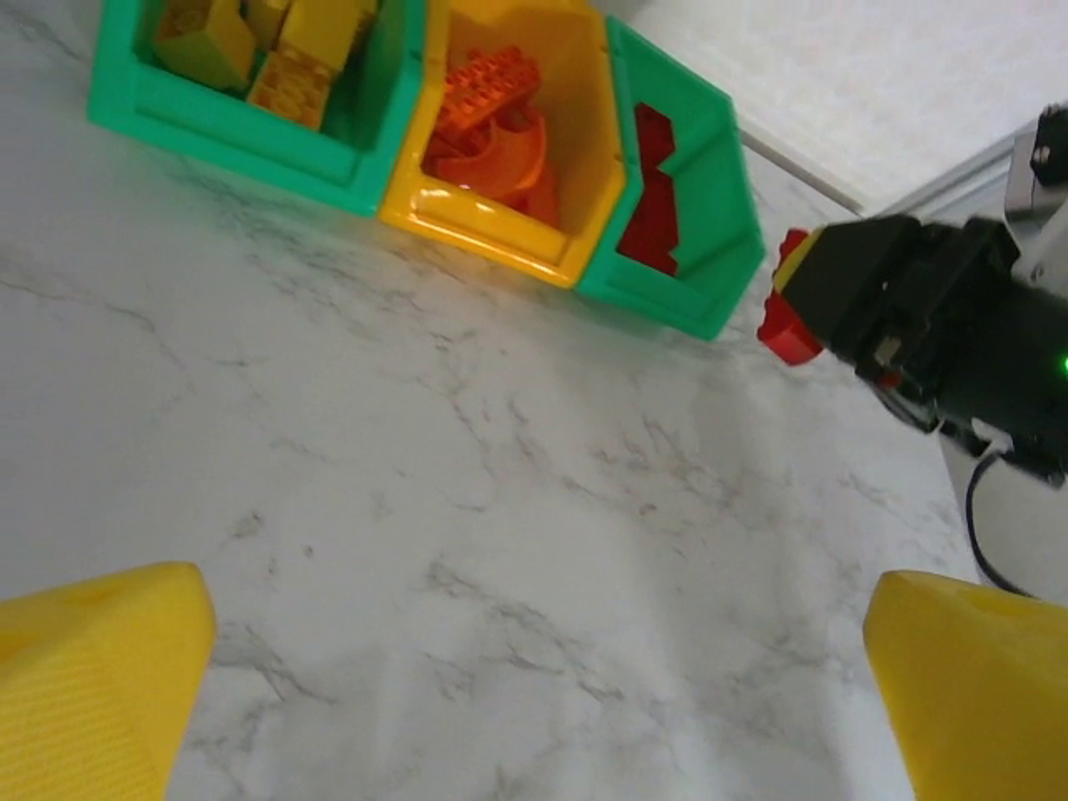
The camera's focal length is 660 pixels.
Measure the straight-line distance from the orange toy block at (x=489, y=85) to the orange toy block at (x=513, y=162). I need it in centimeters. 5.0 centimeters
